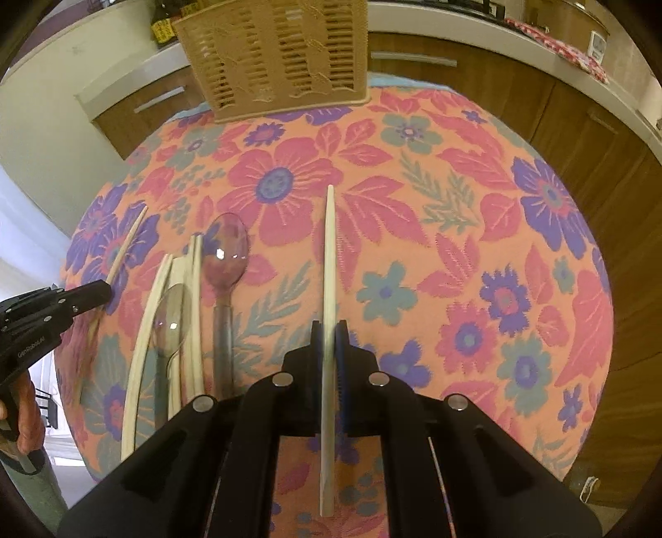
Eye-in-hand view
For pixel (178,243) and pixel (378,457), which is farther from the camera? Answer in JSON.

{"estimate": "pixel (178,243)"}

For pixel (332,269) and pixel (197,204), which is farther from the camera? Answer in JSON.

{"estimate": "pixel (197,204)"}

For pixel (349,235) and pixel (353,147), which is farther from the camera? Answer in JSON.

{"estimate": "pixel (353,147)"}

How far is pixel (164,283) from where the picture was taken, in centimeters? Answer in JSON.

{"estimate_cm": 15.9}

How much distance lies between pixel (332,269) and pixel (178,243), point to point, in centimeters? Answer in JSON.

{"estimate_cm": 12.4}

